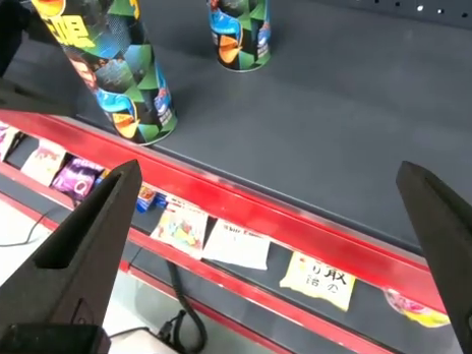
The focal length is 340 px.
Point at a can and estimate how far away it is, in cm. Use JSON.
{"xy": [97, 30], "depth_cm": 22.1}
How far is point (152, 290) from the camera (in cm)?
114.6
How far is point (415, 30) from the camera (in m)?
0.393
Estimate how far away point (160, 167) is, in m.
0.332
